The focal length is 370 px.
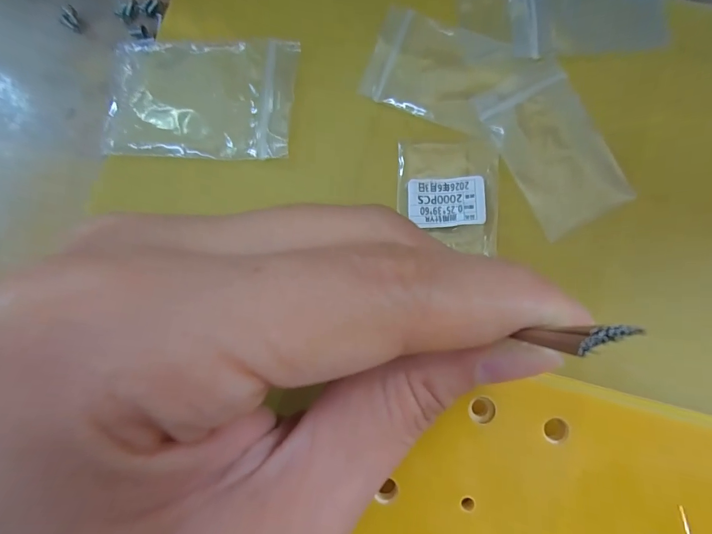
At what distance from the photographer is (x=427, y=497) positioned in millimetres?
85

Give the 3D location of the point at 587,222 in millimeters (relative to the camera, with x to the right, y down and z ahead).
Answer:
(91, -18, 144)

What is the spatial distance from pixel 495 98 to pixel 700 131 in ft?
0.27

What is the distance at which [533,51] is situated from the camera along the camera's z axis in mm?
149

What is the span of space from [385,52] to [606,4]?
9.3cm

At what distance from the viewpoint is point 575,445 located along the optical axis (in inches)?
3.33

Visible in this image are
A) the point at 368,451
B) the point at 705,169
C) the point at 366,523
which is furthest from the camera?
the point at 705,169

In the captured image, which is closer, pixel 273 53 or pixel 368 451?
pixel 368 451

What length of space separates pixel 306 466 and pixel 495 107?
14.5cm

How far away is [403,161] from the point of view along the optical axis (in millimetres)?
153

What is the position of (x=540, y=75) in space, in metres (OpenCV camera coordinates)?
(0.074, -0.077, 0.147)

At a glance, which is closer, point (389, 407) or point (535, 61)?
point (389, 407)

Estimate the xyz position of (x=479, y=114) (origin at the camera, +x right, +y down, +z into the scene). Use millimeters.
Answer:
(50, -61, 148)

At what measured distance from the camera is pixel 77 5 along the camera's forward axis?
7.06 inches

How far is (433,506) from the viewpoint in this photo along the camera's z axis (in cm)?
8.5

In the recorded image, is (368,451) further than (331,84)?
No

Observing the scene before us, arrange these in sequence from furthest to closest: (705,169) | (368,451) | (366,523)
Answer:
(705,169), (366,523), (368,451)

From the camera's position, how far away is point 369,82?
0.16 meters

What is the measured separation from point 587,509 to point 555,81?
0.15 metres

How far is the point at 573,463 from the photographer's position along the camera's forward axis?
84 mm

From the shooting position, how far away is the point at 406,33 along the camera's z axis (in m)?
0.16

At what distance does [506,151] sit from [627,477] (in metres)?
0.11

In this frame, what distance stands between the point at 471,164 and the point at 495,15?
2.59 inches
